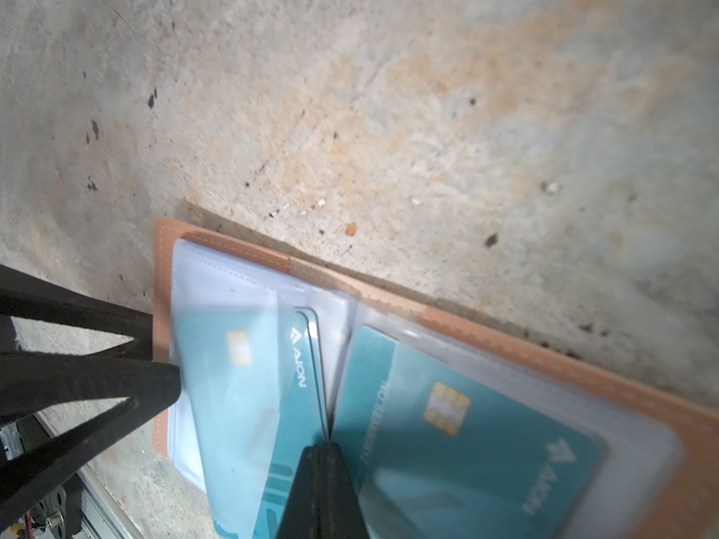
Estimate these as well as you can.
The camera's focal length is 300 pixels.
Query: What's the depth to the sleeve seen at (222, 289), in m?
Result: Estimated at 0.103 metres.
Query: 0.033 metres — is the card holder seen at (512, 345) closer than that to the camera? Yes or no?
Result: no
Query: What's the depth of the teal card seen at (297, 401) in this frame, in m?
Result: Depth: 0.094 metres.
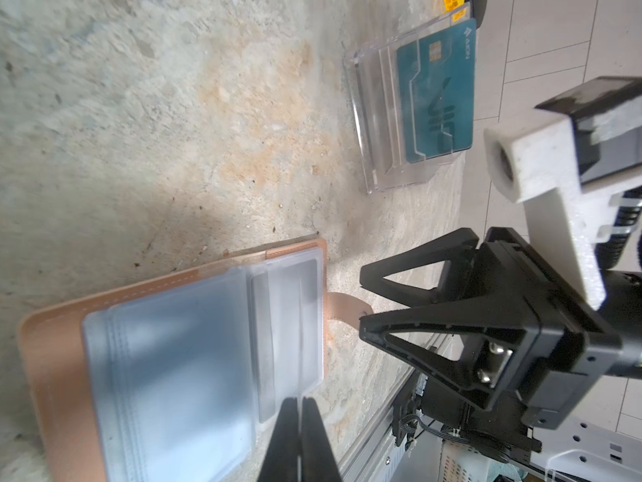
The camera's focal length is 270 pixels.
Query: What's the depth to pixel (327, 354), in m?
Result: Estimated at 0.223 metres.
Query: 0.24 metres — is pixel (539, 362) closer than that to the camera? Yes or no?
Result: yes
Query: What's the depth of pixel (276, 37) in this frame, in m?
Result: Depth: 0.152 metres.
